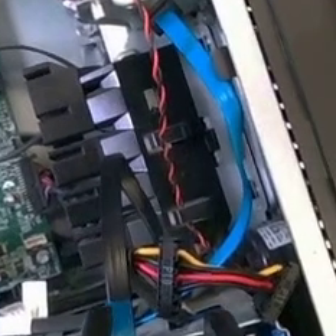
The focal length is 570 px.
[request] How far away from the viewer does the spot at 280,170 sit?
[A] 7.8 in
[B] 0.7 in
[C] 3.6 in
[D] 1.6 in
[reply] [A] 7.8 in
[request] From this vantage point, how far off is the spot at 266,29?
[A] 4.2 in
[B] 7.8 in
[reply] [B] 7.8 in
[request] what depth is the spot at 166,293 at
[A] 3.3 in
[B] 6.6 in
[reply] [B] 6.6 in
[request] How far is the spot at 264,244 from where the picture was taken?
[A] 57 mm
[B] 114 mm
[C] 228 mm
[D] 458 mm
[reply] [C] 228 mm
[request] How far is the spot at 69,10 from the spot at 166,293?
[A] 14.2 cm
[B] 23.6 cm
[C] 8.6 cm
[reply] [B] 23.6 cm
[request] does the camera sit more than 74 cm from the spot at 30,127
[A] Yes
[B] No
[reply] [B] No
